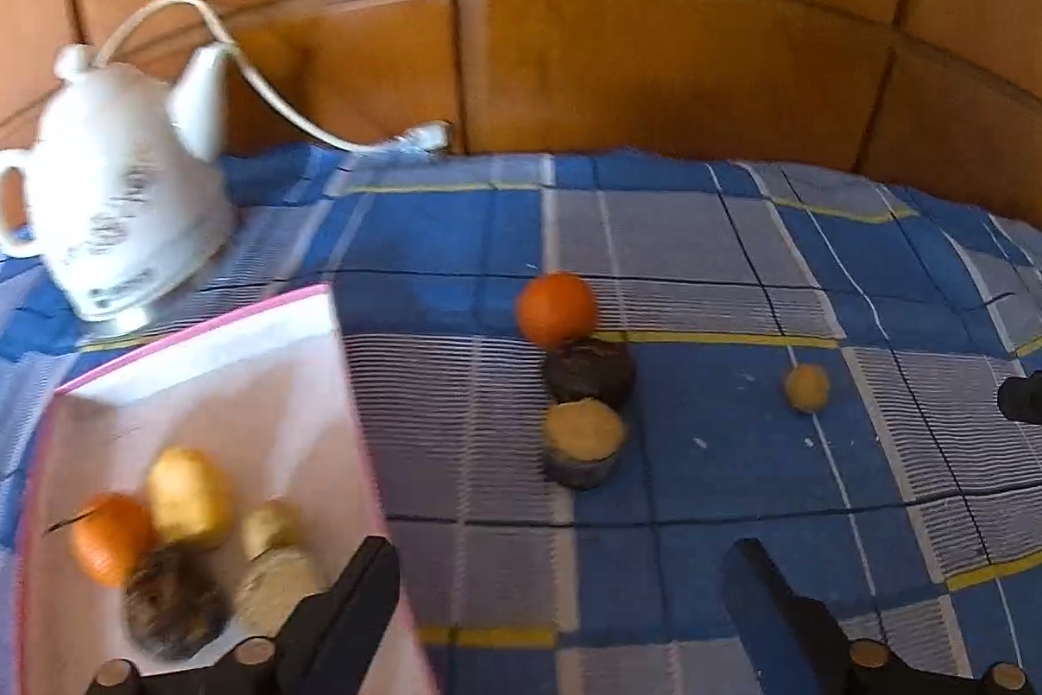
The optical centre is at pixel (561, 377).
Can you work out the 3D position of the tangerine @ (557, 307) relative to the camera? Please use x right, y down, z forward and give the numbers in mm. (-1, -44, 250)
